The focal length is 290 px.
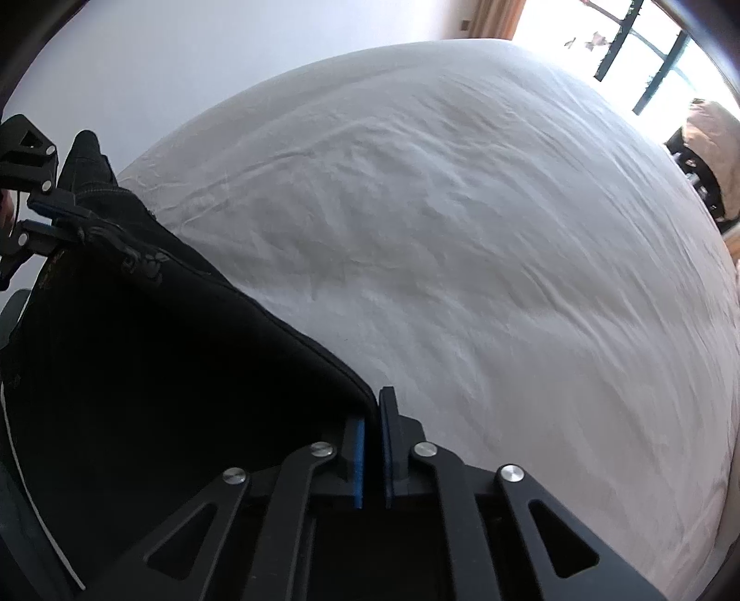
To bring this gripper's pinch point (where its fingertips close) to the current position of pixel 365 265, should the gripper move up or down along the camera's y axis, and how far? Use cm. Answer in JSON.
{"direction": "up", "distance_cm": 7.0}

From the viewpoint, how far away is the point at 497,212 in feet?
0.662

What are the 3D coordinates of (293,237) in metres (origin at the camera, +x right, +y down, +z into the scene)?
(-0.051, -0.054, 0.180)

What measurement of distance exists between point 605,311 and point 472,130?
0.217 metres

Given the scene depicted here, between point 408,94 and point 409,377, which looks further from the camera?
point 408,94

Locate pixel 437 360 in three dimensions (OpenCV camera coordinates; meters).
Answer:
(0.040, 0.025, 0.166)

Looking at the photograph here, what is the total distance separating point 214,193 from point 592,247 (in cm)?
33.8

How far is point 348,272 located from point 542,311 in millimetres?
141

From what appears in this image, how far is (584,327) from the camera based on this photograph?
0.182 meters

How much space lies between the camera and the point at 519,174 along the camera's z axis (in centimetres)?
22.0

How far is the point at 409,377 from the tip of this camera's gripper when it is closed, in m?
0.039

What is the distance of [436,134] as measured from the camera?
8.82 inches

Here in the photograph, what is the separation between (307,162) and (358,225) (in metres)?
0.077

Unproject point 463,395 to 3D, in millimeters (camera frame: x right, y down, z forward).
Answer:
(56, 46, 162)

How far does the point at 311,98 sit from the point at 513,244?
0.820ft

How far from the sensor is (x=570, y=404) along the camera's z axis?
6.46 inches

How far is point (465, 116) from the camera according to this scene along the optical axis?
9.41 inches

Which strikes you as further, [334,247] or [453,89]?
[453,89]

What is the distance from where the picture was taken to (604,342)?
180 mm

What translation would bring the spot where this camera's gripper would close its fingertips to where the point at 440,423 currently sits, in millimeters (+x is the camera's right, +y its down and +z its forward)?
(40, 25, 27)

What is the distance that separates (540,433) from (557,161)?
11.30 inches

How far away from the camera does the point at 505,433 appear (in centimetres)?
15.6

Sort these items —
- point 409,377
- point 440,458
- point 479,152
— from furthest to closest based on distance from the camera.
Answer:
point 479,152, point 409,377, point 440,458

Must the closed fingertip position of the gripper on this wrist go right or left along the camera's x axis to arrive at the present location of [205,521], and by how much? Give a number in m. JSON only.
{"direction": "left", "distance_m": 0.041}

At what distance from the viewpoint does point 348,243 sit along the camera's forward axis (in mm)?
182

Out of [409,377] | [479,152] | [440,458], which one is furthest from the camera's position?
[479,152]

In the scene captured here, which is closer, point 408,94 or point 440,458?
point 440,458
